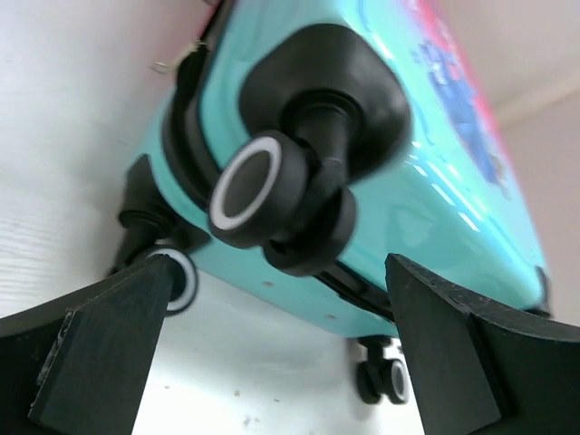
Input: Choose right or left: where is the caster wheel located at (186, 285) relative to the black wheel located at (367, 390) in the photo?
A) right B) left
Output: B
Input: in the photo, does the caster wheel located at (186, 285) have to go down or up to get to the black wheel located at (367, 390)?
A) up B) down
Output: B
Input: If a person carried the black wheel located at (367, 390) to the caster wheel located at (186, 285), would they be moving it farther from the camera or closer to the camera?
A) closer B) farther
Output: A
